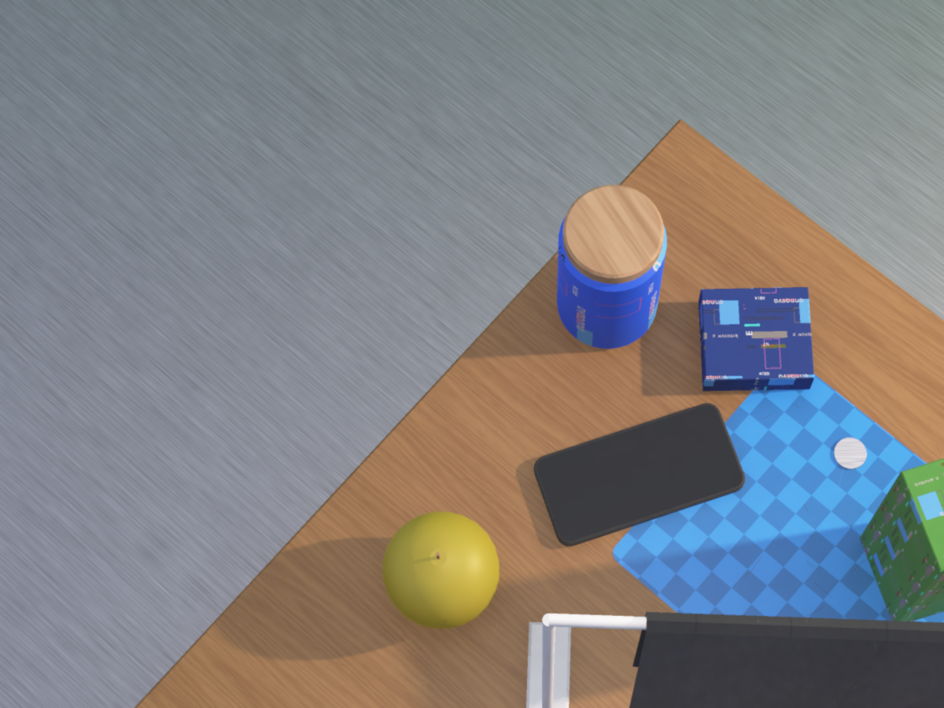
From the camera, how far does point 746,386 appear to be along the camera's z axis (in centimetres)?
150.6

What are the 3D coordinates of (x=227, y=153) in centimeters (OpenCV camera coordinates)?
(-30.8, -25.3, 256.9)

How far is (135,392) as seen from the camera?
247.0 cm

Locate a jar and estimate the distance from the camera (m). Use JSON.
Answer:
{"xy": [610, 266], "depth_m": 1.394}

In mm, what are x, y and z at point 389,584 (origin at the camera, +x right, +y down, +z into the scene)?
(-57, 161, 1421)

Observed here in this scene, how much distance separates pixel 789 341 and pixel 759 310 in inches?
1.26

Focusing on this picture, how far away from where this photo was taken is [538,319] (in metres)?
1.54

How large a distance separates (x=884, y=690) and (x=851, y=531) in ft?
1.12

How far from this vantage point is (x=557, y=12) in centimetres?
261.9

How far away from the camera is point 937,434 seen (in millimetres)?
1501

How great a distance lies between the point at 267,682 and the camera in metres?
1.46

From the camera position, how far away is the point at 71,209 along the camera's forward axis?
2.55 m

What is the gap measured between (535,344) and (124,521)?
1.02m

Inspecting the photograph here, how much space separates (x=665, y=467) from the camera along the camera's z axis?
1.49 meters

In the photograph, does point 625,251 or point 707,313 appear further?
point 707,313

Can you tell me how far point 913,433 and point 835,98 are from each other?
1.14 metres

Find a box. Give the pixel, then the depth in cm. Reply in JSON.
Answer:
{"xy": [755, 339], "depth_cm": 150.0}

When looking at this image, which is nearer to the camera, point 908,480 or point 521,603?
point 908,480

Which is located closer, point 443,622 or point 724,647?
point 724,647
